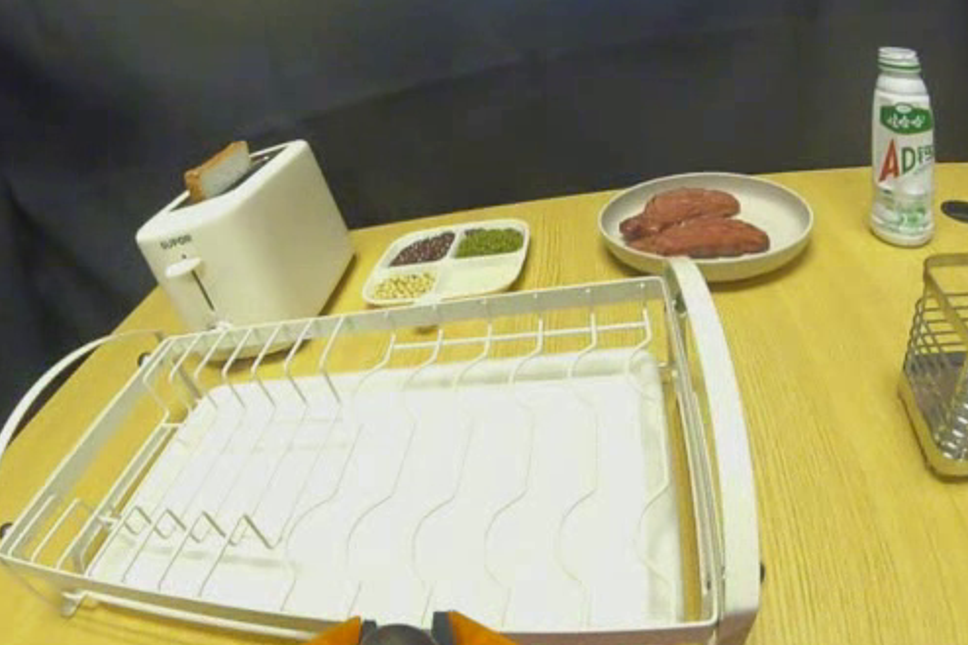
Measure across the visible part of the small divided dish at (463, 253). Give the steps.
Real size ≈ 15.4 cm
Edges: (371, 271), (525, 252)
Size in the image = √((525 - 371)² + (271 - 252)²) = 155 px
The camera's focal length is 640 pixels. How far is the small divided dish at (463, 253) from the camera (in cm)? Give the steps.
Depth = focal length × real size / size in the image = 640 × 15.4 / 155 = 63.6 cm
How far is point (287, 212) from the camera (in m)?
0.557
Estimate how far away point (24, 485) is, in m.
0.497
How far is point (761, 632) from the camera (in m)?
0.222
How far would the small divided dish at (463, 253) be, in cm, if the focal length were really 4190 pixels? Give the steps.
Depth = focal length × real size / size in the image = 4190 × 15.4 / 155 = 416.3 cm
